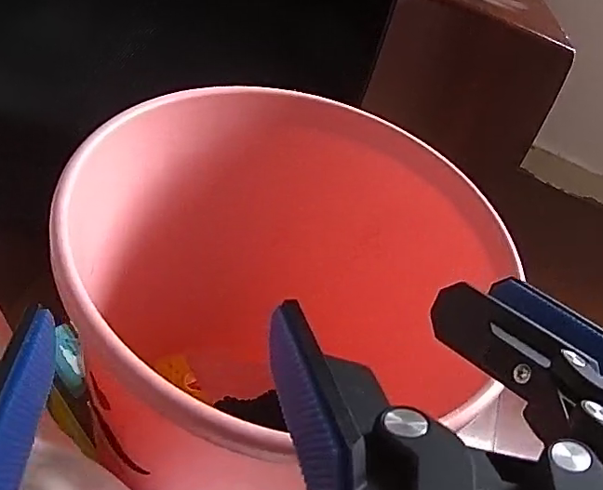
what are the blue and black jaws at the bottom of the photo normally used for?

gripping and picking things up

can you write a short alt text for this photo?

a gripper's blue and black jaws in front of a large pink bin with a few things at the bottom.

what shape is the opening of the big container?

it's round, though it looks oval from this angle.

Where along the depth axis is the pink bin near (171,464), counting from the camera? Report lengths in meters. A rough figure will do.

0.23

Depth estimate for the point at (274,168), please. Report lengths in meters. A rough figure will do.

0.35

